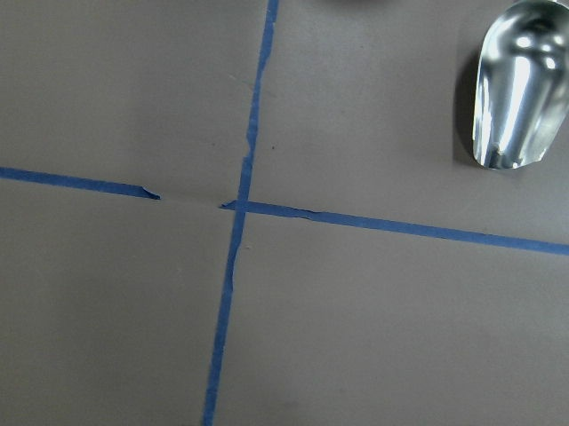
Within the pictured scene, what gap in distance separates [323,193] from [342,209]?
0.91 inches

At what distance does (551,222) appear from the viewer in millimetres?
397

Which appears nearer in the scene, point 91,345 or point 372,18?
point 91,345

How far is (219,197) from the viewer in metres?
0.38

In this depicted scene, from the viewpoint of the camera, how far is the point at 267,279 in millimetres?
375

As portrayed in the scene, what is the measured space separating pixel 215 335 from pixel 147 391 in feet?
0.25

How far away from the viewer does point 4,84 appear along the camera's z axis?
0.37m

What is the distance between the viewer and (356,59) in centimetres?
39.3

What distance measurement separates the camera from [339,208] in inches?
15.08

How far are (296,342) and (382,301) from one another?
8.8cm

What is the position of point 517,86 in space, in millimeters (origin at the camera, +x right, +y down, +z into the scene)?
(215, -116, 380)

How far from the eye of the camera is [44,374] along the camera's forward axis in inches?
14.05

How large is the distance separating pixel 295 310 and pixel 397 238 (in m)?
0.12

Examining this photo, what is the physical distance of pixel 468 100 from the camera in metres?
0.40

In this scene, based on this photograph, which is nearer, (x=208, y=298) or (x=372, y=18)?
(x=208, y=298)

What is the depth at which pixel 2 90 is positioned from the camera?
0.37 metres

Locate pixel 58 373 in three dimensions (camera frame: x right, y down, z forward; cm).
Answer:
(-19.9, 14.1, 35.8)

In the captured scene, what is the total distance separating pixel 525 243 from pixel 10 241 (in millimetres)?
474

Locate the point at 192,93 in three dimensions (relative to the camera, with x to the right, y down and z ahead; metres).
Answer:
(-0.086, -0.109, 0.380)

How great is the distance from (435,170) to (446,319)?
14.0 cm

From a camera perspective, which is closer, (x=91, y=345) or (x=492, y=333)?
(x=91, y=345)
